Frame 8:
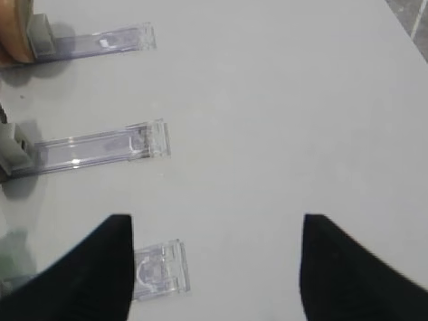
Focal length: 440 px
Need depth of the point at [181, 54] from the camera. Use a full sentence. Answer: The depth of the point at [181, 54] is 47.3 cm.
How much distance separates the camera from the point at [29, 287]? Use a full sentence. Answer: The distance between the lens and the point at [29, 287] is 8.2 cm.
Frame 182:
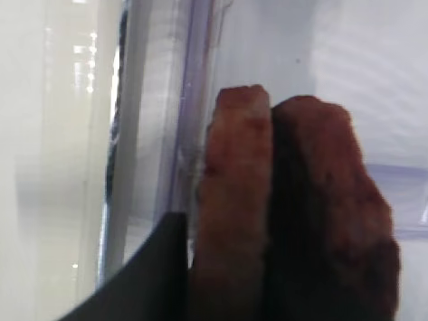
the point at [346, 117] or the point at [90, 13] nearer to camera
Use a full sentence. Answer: Looking at the point at [346, 117] and the point at [90, 13], what sits nearer the lens is the point at [346, 117].
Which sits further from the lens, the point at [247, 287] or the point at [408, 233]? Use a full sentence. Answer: Between the point at [408, 233] and the point at [247, 287], the more distant from the lens is the point at [408, 233].
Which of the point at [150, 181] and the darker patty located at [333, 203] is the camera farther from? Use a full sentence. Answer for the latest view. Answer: Checking the point at [150, 181] against the darker patty located at [333, 203], the farther from the camera turns out to be the point at [150, 181].
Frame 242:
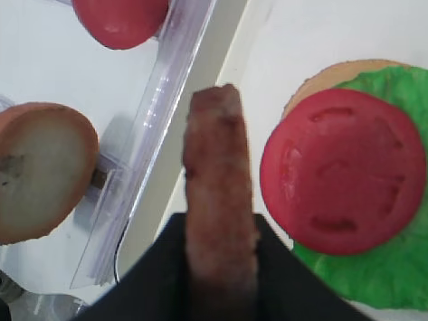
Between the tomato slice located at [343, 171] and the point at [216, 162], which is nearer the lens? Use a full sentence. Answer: From the camera's viewpoint, the closer of the point at [216, 162] and the tomato slice located at [343, 171] is the point at [216, 162].
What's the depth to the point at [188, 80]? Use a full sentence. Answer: The distance between the lens and the point at [188, 80] is 27.4 cm.
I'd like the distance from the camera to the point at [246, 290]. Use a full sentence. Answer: Measured from the camera, the point at [246, 290] is 8.6 cm away.
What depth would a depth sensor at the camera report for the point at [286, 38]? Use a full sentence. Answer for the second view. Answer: The distance from the camera to the point at [286, 38] is 16.5 cm.
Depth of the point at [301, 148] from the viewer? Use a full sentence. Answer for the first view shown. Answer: The range from the camera to the point at [301, 148] is 39.3 cm.
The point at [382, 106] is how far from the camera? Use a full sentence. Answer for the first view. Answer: From the lens, the point at [382, 106] is about 41.6 cm away.
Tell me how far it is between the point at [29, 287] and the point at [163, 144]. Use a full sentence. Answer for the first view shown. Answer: The direct distance between the point at [29, 287] and the point at [163, 144] works out to 32.5 cm.
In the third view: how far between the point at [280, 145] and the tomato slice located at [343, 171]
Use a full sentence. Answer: The point at [280, 145] and the tomato slice located at [343, 171] sit about 3.4 cm from each other.
